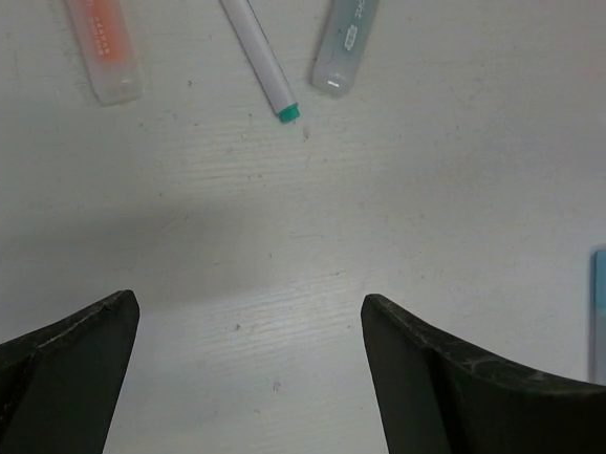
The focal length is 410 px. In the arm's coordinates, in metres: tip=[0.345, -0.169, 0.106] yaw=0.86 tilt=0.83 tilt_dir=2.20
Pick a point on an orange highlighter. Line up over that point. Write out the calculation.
Orange highlighter: at (99, 23)
Spot straight below the gripper: (217, 272)
Gap right in the image ≈ -0.059 m
Gap up in the image ≈ 0.124 m
Image right, in the arm's axes = (cos(yaw), sin(yaw)) = (cos(0.86), sin(0.86)) = (0.652, 0.758)
Image up, in the arm's axes = (-sin(yaw), cos(yaw)) = (-0.758, 0.652)
Move = gap right * image right + gap up * image up = -0.059 * (0.652, 0.758) + 0.124 * (-0.758, 0.652) = (-0.132, 0.036) m
Goal = tip + move = (0.345, -0.169) + (-0.132, 0.036) = (0.213, -0.133) m
Distance to move = sqrt((-0.132)^2 + 0.036^2) = 0.137 m
Already lined up (within 0.02 m)? 0.137 >= 0.02, so no
